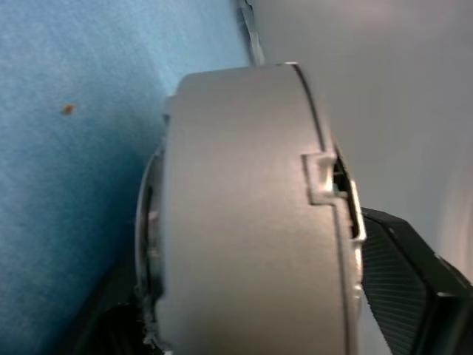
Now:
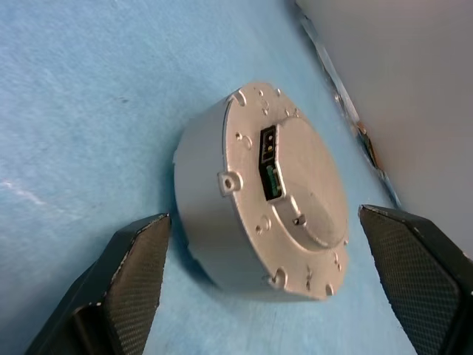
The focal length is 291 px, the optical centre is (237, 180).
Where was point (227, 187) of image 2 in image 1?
moved
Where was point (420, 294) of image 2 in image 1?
on the gripper
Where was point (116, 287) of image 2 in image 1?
on the gripper
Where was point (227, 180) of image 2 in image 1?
moved
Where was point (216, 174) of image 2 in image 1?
moved
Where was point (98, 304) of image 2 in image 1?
on the gripper
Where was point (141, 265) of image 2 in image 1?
on the gripper
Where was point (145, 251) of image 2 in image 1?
on the gripper
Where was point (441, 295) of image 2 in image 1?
on the gripper
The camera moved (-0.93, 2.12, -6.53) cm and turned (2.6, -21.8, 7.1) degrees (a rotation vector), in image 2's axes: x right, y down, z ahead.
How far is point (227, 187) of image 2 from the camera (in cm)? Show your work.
Match in image 1: it moved, so can't triangulate
Depth by eye ~ 9.5 cm
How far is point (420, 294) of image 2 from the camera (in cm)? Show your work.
Match in image 1: it moves with the camera, so can't triangulate
Depth by eye ~ 7.1 cm
